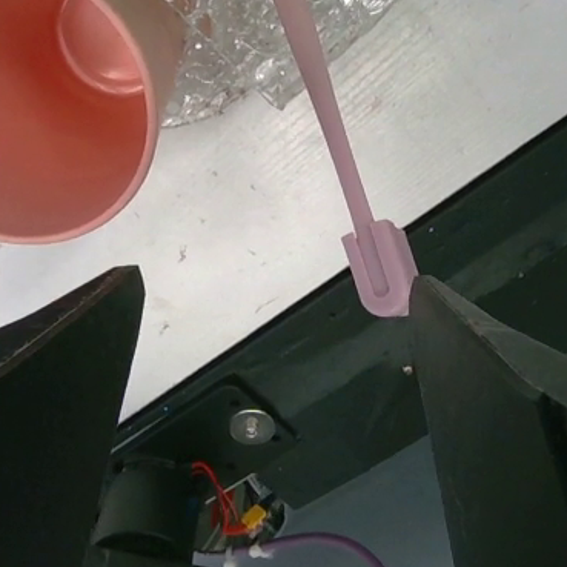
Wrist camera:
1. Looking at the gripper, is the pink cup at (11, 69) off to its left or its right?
I'm going with left.
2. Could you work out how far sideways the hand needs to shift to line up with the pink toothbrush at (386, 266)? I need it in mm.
For the pink toothbrush at (386, 266): 33 mm to the right.
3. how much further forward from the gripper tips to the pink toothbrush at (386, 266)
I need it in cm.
The pink toothbrush at (386, 266): 2.5 cm.
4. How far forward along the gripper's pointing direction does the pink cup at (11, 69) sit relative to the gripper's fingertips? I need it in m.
That'd be 0.118 m.
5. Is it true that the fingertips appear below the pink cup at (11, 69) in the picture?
Yes.
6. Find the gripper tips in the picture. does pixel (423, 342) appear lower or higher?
Pixel (423, 342) is lower in the picture.
